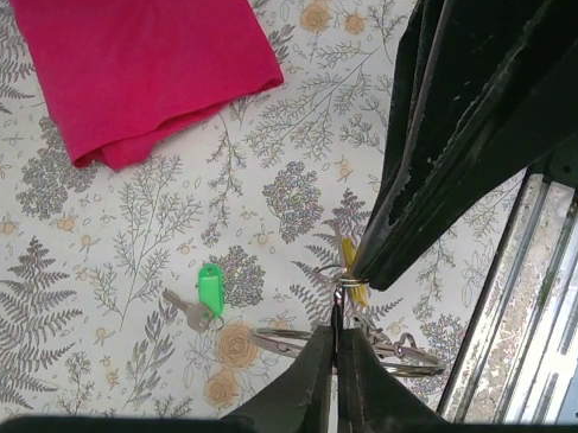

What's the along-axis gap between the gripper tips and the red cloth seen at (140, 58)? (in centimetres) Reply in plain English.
About 34.5 cm, forward only.
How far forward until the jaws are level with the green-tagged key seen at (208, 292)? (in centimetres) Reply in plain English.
17.2 cm or so.
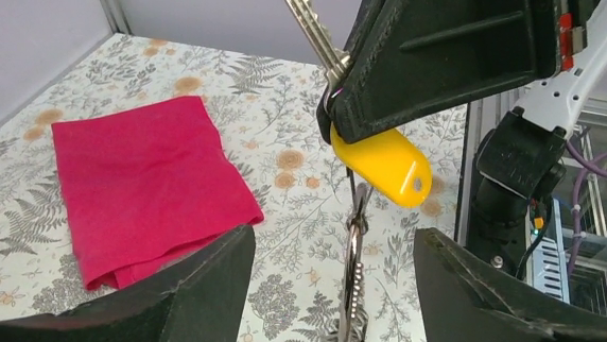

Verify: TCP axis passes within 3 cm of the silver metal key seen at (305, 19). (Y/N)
N
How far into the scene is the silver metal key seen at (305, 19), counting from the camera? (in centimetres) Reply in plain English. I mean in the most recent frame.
That's 12.6 cm.
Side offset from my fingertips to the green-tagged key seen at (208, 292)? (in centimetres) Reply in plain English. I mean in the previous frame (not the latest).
That's 11.7 cm to the left.
